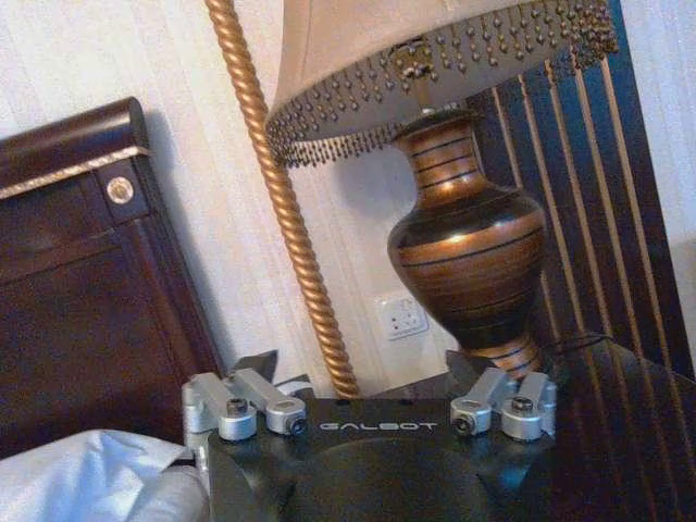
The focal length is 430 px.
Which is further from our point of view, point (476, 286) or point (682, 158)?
point (682, 158)

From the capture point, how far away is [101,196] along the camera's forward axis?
0.697 metres

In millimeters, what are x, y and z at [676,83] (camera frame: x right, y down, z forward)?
(616, -334, 778)

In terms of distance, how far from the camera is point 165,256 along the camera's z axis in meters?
0.726

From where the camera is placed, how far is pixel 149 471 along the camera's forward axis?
25.98 inches

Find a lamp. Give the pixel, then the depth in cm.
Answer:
(470, 245), 47.5 cm

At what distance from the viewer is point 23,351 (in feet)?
2.468

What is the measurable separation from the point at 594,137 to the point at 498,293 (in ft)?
1.554

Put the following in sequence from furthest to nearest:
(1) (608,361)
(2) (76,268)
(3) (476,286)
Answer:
(2) (76,268) > (1) (608,361) > (3) (476,286)

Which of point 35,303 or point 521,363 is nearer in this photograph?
point 521,363

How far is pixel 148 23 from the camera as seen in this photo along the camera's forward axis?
721 mm

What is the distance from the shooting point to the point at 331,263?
2.587 ft

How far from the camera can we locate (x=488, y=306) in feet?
1.647

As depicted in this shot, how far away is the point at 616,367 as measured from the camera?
0.594 m

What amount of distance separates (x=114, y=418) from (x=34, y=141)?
0.496 metres

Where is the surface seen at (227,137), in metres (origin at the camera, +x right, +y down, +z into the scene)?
(-0.203, -0.224, 0.749)

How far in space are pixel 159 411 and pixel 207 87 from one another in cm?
58.6

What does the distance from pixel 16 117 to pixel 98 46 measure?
0.627ft
